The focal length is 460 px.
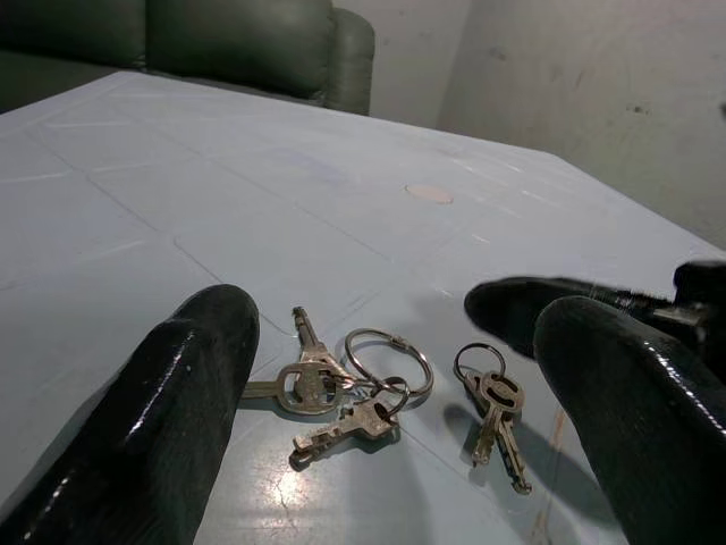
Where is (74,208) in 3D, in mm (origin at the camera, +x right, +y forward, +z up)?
(-171, 263, 38)

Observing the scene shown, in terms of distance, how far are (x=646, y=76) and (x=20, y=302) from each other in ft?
3.643

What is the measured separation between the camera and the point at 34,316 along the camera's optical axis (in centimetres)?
17.6

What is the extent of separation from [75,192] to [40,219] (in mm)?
45

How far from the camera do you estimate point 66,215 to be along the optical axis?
9.95 inches

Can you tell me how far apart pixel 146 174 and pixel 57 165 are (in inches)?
2.20

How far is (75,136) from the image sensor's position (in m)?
0.371

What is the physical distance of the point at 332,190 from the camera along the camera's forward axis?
405 millimetres

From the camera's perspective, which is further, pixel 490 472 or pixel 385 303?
pixel 385 303

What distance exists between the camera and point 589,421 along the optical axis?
3.32 inches

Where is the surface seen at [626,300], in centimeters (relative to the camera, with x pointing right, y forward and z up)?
(8.4, 15.0, -0.9)

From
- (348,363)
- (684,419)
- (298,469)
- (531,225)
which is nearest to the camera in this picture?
(684,419)

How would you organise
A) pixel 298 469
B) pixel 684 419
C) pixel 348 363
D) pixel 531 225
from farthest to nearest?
pixel 531 225 → pixel 348 363 → pixel 298 469 → pixel 684 419

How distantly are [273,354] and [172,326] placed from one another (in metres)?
0.117

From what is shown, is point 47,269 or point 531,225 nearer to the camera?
point 47,269

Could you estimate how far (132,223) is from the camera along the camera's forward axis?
0.263 meters

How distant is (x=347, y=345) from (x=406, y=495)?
0.072 meters

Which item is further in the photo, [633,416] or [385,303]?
[385,303]

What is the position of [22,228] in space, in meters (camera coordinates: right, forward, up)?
(-0.176, 0.230, 0.023)

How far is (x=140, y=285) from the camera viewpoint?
21.1cm

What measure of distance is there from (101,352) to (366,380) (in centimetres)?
10.1

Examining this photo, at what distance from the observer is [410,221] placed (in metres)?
0.380

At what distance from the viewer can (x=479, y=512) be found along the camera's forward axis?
0.148 m
